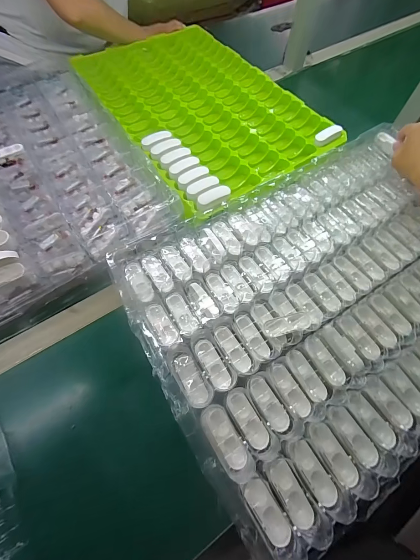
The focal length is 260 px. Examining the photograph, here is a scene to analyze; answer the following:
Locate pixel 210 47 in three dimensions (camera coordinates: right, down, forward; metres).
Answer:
(0.001, -0.627, 0.697)

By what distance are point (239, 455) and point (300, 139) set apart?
0.58m

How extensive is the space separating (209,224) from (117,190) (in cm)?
16.7

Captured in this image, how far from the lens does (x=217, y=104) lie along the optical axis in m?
0.59

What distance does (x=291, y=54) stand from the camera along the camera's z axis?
2.174ft

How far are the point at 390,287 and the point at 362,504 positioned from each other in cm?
27.1

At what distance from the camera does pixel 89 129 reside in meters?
0.50

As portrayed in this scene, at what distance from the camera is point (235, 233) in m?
0.41

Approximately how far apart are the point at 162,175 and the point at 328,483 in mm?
512

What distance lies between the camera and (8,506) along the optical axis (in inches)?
11.05

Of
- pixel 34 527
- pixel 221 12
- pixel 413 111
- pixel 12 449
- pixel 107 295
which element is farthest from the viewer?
pixel 221 12

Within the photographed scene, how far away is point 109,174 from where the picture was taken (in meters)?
0.45

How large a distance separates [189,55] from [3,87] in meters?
0.44

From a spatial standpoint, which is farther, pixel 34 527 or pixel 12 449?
pixel 12 449

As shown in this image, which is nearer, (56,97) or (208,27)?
(56,97)

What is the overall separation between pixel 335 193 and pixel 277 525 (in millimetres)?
478

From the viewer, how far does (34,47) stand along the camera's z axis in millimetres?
662

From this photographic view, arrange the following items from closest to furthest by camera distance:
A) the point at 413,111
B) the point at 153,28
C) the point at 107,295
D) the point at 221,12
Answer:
the point at 107,295, the point at 413,111, the point at 153,28, the point at 221,12

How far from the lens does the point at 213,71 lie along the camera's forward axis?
2.093ft

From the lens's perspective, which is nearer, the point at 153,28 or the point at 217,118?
the point at 217,118

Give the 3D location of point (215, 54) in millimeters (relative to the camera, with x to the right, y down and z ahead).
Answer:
(14, -598, 687)

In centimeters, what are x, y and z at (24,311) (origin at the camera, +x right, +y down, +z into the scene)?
(-25.7, 4.4, 35.9)

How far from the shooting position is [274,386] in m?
0.32
